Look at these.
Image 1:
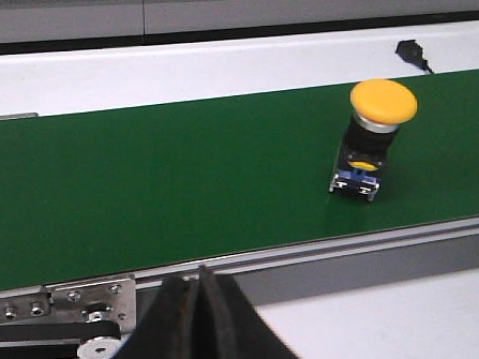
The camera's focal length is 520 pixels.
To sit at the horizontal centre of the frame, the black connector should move left.
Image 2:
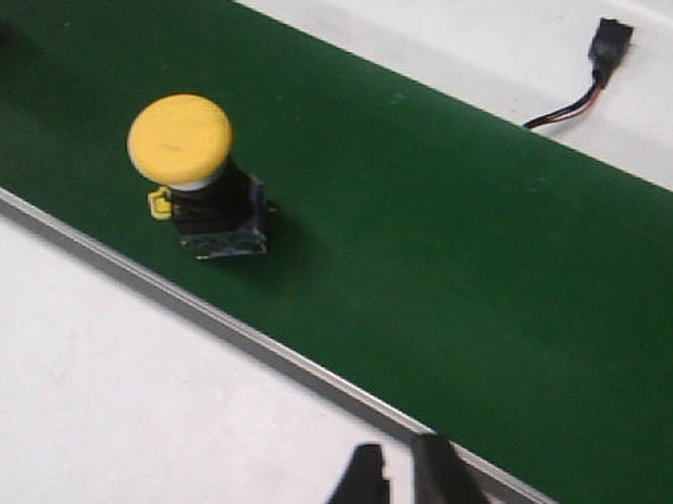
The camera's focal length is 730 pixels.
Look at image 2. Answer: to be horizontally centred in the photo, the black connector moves left.
